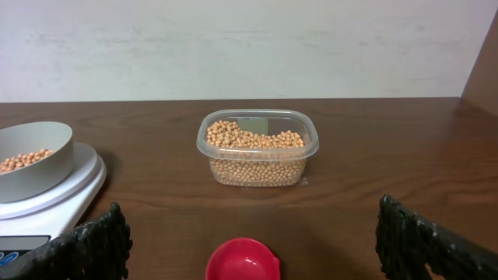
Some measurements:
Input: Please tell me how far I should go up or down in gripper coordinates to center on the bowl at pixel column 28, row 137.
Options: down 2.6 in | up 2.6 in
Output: down 2.6 in
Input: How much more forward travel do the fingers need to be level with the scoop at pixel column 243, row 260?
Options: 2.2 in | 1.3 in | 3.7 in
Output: 3.7 in
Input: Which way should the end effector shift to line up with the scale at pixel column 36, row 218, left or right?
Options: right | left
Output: left
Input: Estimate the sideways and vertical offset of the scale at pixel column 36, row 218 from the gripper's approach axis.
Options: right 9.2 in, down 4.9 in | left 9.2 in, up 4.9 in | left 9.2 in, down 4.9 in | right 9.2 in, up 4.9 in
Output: left 9.2 in, down 4.9 in
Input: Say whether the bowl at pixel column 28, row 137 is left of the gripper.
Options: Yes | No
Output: Yes
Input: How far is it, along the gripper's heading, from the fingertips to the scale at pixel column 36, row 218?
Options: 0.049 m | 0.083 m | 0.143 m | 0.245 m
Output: 0.143 m
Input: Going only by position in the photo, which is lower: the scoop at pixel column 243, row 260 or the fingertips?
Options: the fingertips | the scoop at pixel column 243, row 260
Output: the scoop at pixel column 243, row 260
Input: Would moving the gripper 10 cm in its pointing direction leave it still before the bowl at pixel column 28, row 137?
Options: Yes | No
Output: Yes
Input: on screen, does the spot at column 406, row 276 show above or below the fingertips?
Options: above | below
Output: below
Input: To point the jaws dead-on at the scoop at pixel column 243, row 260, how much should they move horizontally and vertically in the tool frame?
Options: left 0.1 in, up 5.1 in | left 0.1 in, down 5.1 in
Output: left 0.1 in, down 5.1 in
